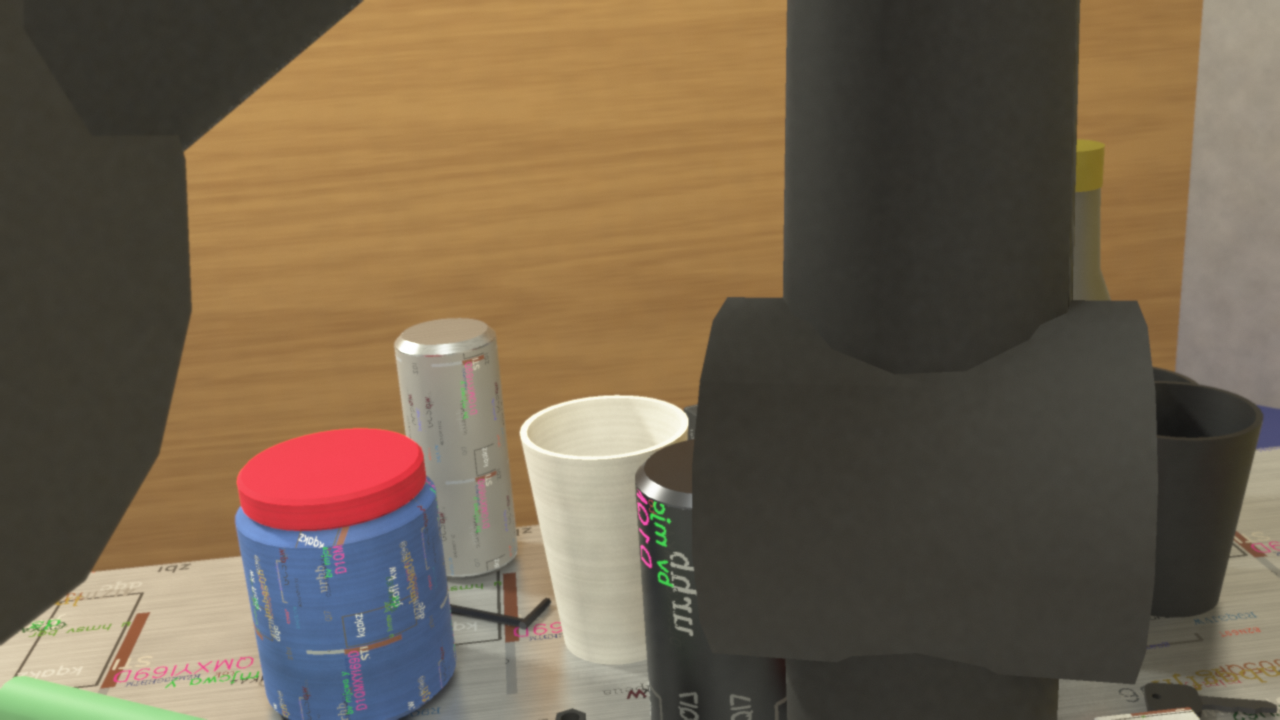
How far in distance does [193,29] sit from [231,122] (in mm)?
863

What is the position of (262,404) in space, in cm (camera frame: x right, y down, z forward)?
(-30.1, 3.6, 105.1)

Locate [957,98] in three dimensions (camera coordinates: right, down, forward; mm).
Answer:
(69, -57, 287)

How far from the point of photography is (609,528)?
23.25 inches

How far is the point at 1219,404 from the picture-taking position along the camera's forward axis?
644 millimetres

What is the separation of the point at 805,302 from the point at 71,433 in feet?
0.620

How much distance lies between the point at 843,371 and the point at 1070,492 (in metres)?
0.055

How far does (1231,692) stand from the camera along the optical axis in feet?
1.876

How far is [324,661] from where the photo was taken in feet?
1.861

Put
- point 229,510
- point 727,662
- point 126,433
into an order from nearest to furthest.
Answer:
point 126,433
point 727,662
point 229,510

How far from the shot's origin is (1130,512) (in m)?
0.272

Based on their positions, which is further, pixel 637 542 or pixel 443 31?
pixel 443 31

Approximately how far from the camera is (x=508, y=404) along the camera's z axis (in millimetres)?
1074

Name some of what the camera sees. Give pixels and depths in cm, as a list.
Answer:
- cup [596, 514]: 58.8 cm
- can [461, 438]: 68.2 cm

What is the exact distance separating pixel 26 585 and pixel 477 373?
0.529 metres

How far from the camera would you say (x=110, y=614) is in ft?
2.294

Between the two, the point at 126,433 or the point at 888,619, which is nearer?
the point at 126,433

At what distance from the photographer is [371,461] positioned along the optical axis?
1.909ft
